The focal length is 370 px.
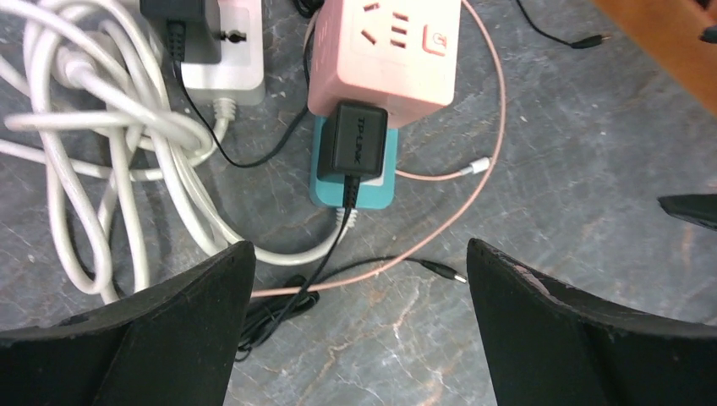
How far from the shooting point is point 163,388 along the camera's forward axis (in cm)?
8.1

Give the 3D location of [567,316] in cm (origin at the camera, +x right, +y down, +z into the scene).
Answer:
(4.3, 2.4, 7.6)

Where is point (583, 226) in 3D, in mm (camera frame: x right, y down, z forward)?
(183, 18, 302)

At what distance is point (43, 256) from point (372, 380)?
218mm

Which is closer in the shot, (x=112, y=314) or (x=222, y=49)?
(x=112, y=314)

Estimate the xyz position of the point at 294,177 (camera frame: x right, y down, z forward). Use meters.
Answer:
(-0.047, -0.018, 0.245)

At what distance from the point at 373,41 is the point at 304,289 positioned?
0.478 feet

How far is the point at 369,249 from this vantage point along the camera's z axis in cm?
25.7

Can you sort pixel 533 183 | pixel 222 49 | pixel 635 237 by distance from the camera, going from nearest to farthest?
pixel 222 49 → pixel 533 183 → pixel 635 237

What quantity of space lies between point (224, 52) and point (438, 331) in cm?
23.3

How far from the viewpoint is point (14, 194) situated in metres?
0.21

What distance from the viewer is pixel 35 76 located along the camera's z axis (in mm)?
167

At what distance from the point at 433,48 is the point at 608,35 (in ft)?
0.79

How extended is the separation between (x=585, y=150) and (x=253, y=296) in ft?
0.94

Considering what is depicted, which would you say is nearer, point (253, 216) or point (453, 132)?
point (253, 216)

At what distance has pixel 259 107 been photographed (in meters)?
0.24

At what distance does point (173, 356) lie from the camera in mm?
86

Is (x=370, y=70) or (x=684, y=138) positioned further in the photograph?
(x=684, y=138)

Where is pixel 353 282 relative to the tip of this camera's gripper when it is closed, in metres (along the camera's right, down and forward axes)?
(-0.005, 0.036, 0.105)

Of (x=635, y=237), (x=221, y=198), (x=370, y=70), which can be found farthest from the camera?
(x=635, y=237)

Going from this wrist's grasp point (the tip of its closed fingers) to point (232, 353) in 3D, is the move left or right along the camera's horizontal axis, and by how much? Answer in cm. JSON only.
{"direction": "left", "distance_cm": 4.3}

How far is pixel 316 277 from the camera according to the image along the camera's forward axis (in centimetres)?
22.5

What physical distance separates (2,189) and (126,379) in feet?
0.70

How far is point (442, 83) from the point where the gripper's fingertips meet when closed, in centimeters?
8.8

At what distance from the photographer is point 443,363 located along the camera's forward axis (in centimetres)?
27.0

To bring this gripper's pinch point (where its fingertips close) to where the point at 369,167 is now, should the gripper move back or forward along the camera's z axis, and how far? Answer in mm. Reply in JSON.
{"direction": "forward", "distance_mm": 24}

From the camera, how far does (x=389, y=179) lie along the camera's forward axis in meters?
0.23
